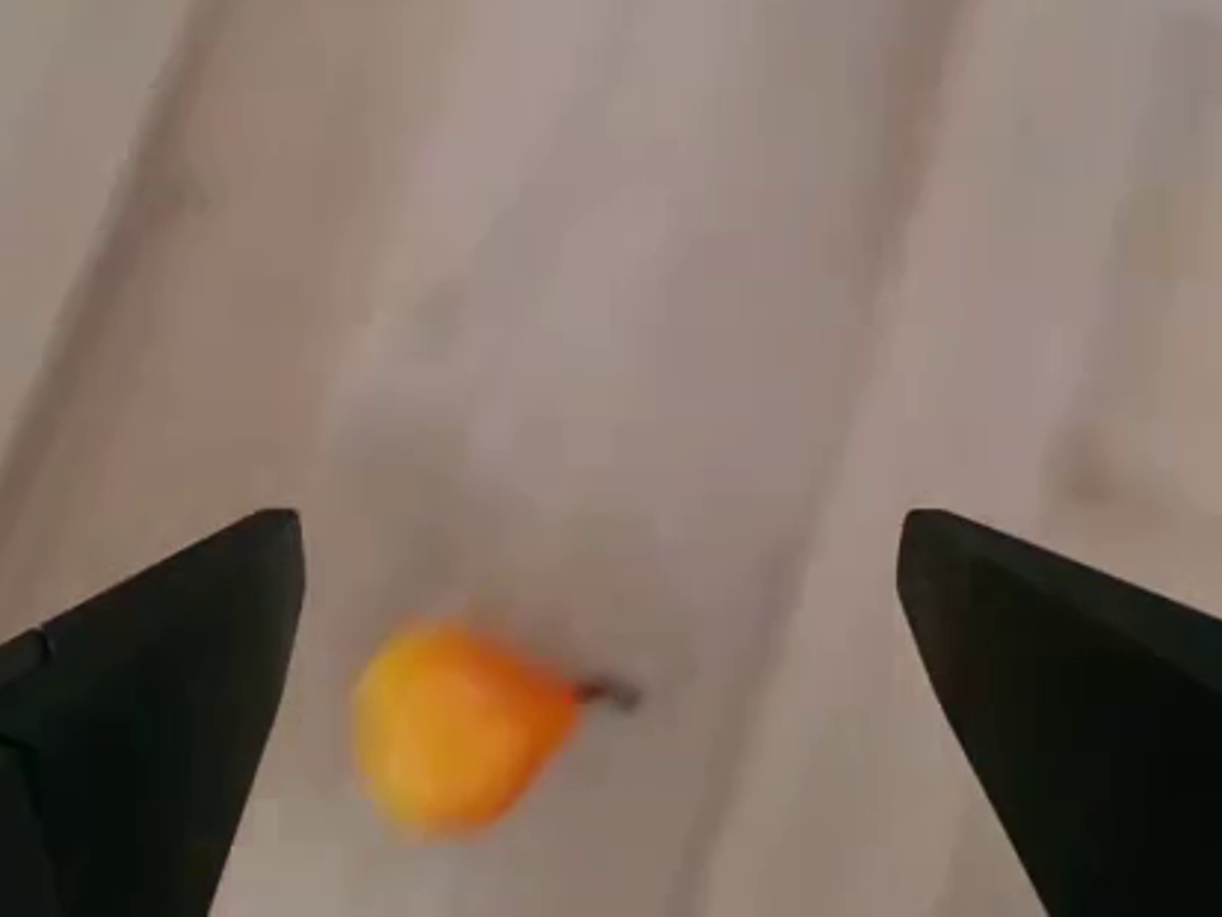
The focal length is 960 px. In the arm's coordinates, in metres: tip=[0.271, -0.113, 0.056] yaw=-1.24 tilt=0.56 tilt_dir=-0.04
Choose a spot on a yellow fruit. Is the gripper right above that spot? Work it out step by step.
Yellow fruit: pixel (466, 711)
Where the gripper would land: (507, 559)
Gap right in the image ~ -0.011 m
Gap up in the image ~ -0.022 m
Image right, in the arm's axes = (cos(yaw), sin(yaw)) = (cos(-1.24), sin(-1.24)) = (0.325, -0.946)
Image up, in the arm's axes = (-sin(yaw), cos(yaw)) = (0.946, 0.325)
Move = gap right * image right + gap up * image up = -0.011 * (0.325, -0.946) + (-0.022) * (0.946, 0.325) = (-0.024, 0.003) m
Goal = tip + move = (0.271, -0.113) + (-0.024, 0.003) = (0.247, -0.110) m
Length of the move = sqrt((-0.024)**2 + 0.003**2) = 0.024 m
Lined up (within 0.02 m)? 0.024 >= 0.02, so no
